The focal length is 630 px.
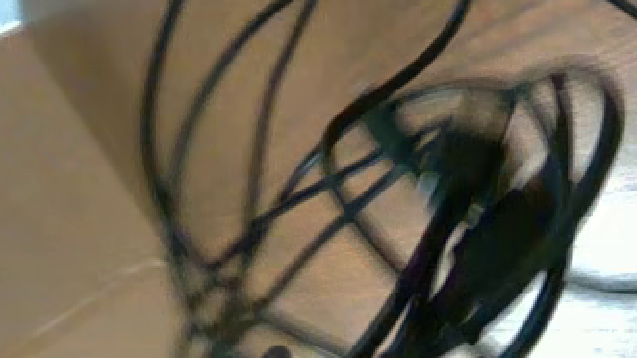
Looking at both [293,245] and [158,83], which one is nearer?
[293,245]

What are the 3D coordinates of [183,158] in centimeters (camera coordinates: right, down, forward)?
(-14.0, -2.2, 65.9)

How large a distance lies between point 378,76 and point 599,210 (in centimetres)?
12.7

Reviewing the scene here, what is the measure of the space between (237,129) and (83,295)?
0.536m

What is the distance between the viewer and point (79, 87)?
859mm

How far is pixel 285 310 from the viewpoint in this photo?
65.9 centimetres

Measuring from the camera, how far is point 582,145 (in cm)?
24.2

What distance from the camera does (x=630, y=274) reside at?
260mm

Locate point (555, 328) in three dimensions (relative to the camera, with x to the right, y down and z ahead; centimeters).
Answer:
(12.2, 7.7, 32.0)

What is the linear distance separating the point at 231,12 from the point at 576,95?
0.247 m

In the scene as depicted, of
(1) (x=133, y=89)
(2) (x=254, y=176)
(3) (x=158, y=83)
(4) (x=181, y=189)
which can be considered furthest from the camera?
(4) (x=181, y=189)

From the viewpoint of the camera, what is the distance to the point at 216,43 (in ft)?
1.482

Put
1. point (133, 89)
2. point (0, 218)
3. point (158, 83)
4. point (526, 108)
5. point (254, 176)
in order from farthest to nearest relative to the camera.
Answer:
point (0, 218) > point (133, 89) > point (158, 83) > point (254, 176) > point (526, 108)

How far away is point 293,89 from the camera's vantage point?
1.311ft

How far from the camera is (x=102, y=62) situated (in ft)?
2.311

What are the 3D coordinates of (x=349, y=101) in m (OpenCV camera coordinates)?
(0.018, -0.045, 0.357)

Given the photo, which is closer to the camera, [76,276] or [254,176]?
[254,176]

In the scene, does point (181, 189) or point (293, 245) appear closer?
point (293, 245)

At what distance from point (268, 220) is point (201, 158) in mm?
105

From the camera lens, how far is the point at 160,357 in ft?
3.086

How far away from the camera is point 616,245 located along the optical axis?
25.7 cm

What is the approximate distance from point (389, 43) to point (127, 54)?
39.7cm

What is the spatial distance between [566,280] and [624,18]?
0.138 meters
